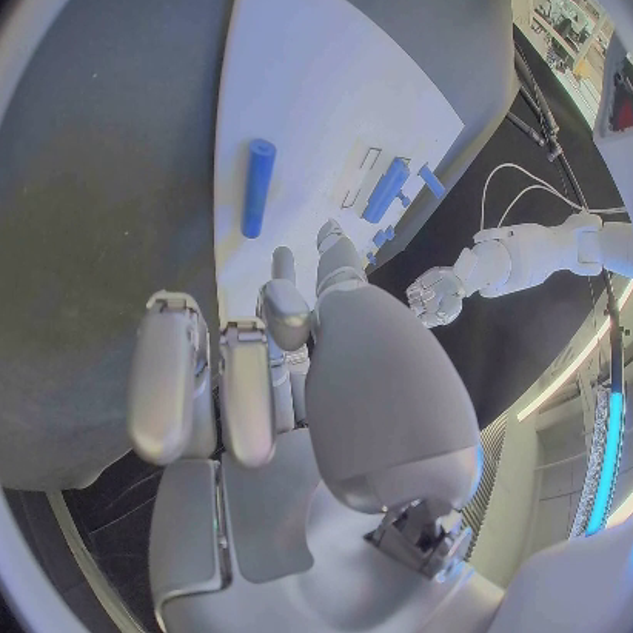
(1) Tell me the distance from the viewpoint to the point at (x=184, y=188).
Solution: It's about 8.6 cm away.
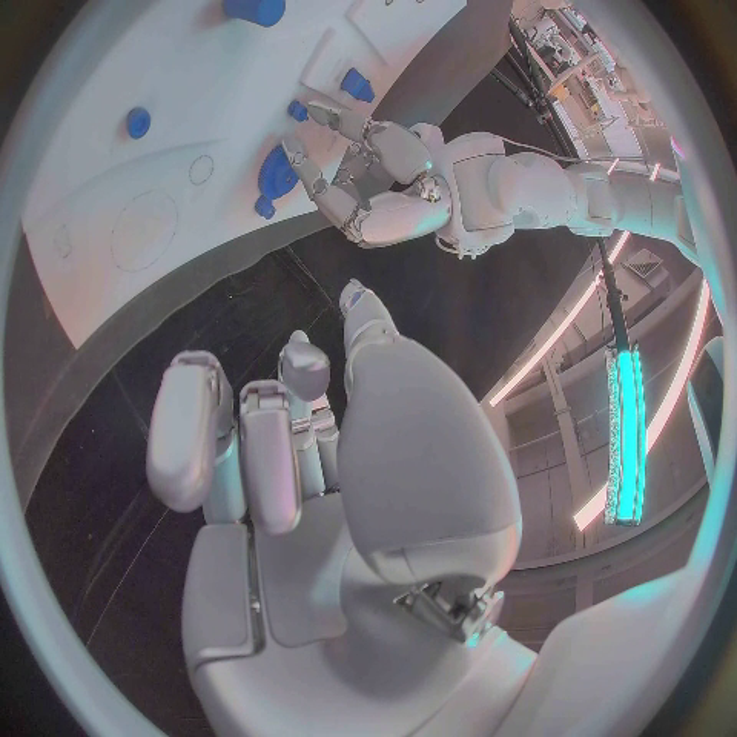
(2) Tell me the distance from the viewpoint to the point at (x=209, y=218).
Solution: It's about 15.9 cm away.
